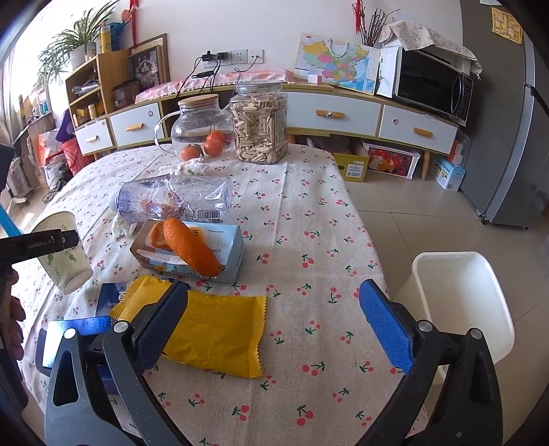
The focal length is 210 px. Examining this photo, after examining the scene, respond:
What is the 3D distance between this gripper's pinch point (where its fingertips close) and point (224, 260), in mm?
70

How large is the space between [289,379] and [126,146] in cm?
129.4

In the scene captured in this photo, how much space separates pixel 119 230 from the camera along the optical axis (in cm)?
24.0

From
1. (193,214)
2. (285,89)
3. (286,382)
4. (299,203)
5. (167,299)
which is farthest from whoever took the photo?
(285,89)

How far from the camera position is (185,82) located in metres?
0.777

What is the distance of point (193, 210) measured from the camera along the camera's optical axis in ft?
0.740

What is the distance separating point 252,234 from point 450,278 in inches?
15.43

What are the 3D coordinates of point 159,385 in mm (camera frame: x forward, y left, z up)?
(116, 95, -132)

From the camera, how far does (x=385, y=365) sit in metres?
0.135

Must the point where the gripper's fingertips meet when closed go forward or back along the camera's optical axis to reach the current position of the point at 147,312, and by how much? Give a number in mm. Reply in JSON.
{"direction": "back", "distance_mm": 56}

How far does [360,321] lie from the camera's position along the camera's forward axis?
17.0cm

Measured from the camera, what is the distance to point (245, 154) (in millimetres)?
379

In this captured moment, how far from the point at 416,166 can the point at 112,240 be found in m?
1.323

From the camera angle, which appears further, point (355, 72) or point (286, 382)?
point (355, 72)

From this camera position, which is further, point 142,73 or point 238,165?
point 142,73

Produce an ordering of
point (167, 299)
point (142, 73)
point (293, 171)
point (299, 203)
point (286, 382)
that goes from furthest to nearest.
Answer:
point (142, 73), point (293, 171), point (299, 203), point (286, 382), point (167, 299)

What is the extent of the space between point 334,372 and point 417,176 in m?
1.231

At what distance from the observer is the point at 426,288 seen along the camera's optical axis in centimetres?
32.1

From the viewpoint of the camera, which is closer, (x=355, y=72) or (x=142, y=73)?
(x=355, y=72)

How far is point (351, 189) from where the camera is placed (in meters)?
0.884

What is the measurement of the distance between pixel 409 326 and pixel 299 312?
0.124 metres

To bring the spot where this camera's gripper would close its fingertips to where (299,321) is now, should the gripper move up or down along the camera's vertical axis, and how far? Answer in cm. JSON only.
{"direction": "down", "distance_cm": 4.8}

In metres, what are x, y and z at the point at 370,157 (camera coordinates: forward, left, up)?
(0.966, -0.489, 0.337)

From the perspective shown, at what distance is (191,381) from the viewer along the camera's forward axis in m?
0.123

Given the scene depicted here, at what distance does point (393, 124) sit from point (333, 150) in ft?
1.095

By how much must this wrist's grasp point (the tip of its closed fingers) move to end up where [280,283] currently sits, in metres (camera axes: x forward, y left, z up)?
(0.069, -0.005, -0.021)

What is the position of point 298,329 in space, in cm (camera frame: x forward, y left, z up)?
(16.4, -2.0, -9.0)
